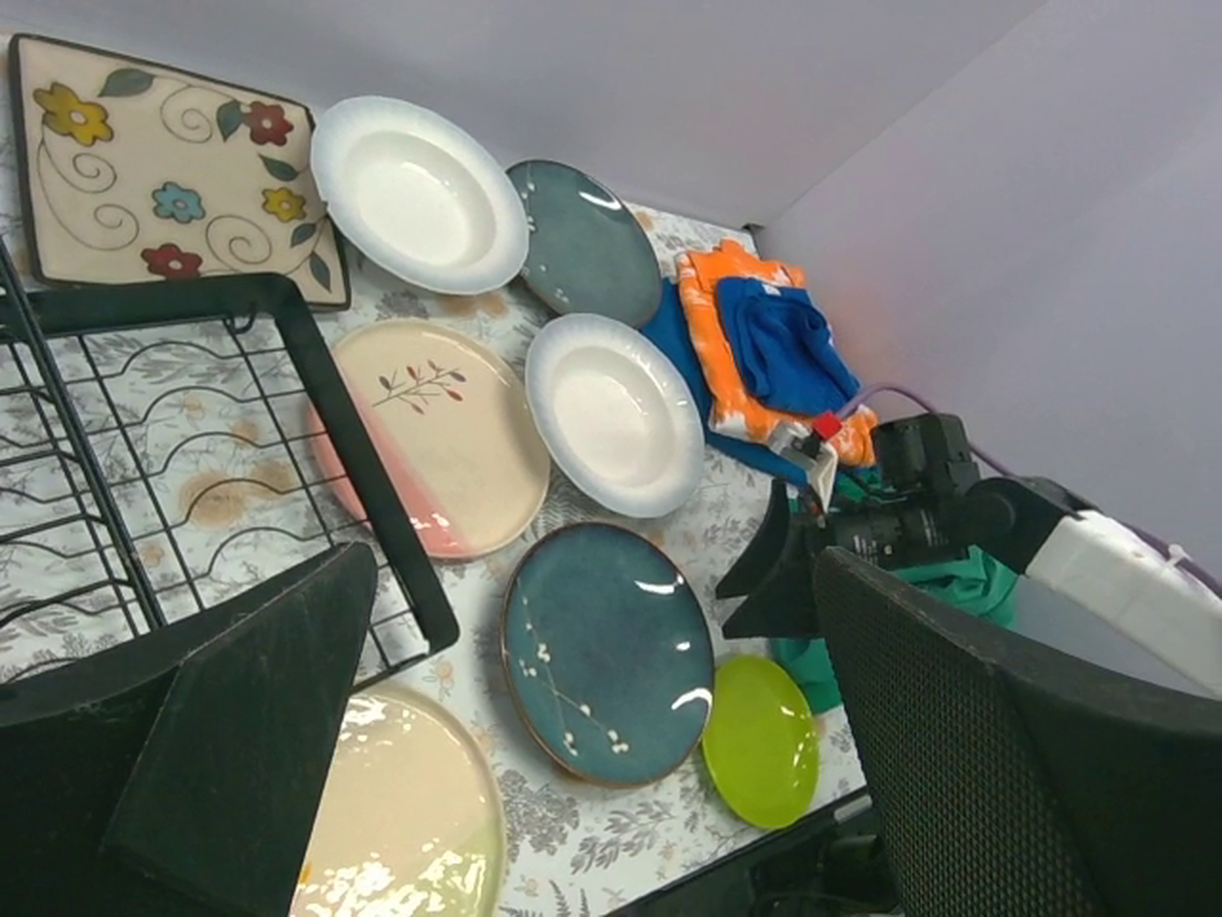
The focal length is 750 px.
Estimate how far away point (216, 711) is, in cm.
8.9
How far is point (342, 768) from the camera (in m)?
0.475
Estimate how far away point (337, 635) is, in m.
0.129
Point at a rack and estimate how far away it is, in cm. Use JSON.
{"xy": [163, 486], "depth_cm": 48.2}
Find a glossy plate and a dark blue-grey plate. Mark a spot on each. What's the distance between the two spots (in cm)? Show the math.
Glossy plate: at (613, 409), depth ≈ 74.1 cm
Dark blue-grey plate: at (604, 631), depth ≈ 63.3 cm
Gap across the image ≈ 19.5 cm
Depth gap = 74.1 − 63.3 = 10.8 cm
Distance = √(gap across the image² + depth gap²) = √(19.5² + 10.8²) = 22.3 cm
